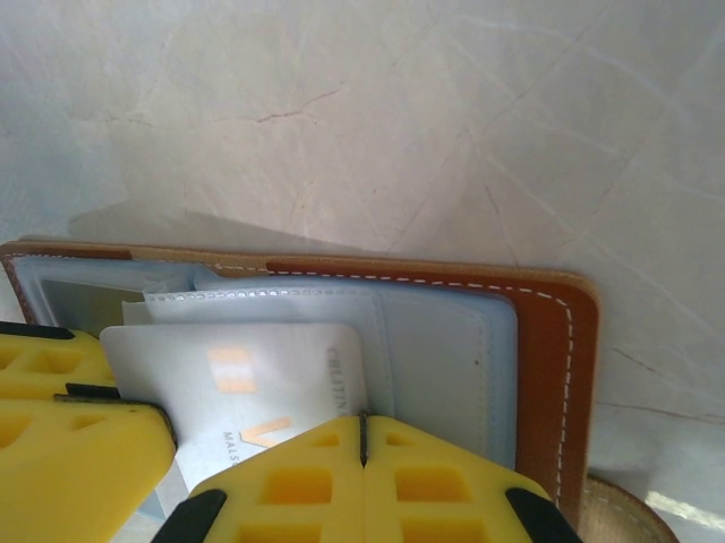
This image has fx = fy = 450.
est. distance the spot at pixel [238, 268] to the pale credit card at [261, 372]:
2.2 centimetres.
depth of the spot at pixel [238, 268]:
9.3 centimetres.
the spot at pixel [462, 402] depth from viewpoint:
7.8 centimetres.
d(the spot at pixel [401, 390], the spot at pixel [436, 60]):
5.6 centimetres.
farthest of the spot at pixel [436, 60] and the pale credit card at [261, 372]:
The pale credit card at [261, 372].
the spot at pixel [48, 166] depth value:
11.0 centimetres.
